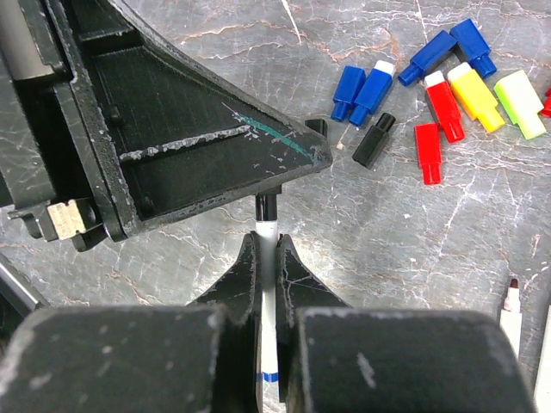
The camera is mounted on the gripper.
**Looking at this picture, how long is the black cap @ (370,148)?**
0.034 m

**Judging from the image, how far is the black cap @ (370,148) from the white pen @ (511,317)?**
0.115 m

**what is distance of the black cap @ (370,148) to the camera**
0.197 m

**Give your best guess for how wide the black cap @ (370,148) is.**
0.013 m

